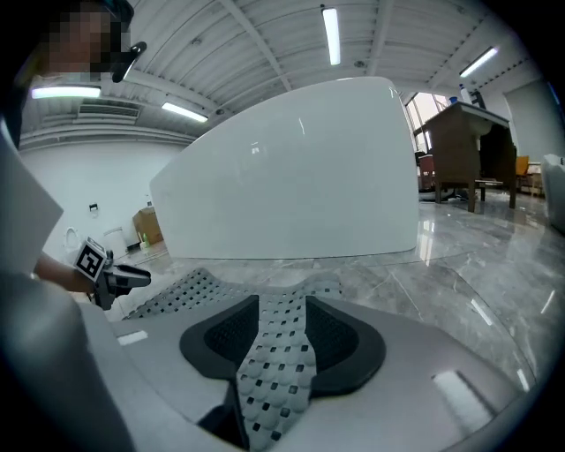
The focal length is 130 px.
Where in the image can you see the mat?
(278, 372)

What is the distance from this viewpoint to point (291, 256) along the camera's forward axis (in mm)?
460

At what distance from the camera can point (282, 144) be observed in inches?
14.38

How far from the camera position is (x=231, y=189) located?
46.4cm

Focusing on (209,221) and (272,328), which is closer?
(272,328)

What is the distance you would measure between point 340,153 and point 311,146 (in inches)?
3.31

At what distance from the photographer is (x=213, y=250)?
591 mm

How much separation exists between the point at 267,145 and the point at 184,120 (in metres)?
4.021

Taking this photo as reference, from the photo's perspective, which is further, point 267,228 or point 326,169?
point 267,228

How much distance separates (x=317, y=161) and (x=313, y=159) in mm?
13

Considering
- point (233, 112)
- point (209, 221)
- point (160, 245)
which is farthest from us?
point (233, 112)

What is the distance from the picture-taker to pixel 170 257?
30.74 inches

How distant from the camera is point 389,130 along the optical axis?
259mm

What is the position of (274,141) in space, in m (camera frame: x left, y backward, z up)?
(0.026, -0.370, 0.264)

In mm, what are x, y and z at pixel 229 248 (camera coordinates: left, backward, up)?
(226, -548, -90)

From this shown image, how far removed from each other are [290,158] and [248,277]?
1.269 feet

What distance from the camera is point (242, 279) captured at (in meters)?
0.396

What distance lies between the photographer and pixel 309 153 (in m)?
0.350
